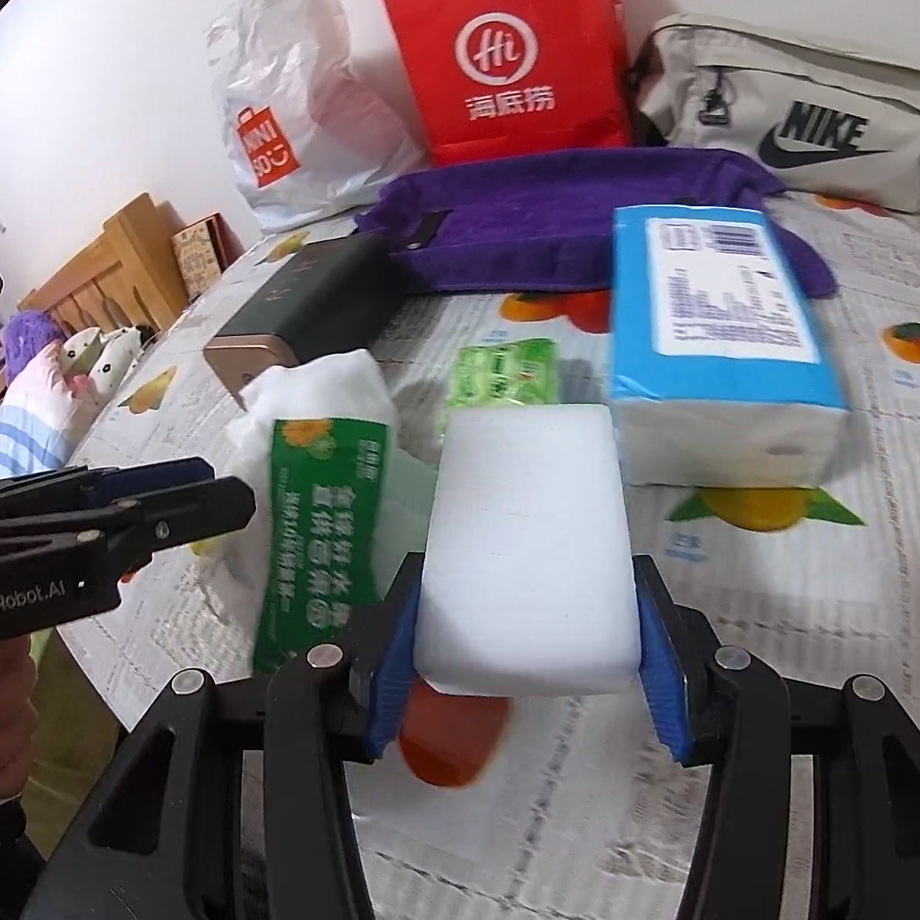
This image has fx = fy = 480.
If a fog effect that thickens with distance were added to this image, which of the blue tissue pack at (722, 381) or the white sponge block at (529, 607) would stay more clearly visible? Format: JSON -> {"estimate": "the white sponge block"}
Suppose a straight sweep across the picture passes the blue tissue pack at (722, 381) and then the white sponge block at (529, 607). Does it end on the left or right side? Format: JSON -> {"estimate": "left"}
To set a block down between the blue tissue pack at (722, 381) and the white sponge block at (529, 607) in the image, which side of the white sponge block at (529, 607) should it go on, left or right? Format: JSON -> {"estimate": "right"}
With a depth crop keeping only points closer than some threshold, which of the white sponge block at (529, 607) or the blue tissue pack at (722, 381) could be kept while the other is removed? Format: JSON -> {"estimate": "the white sponge block"}
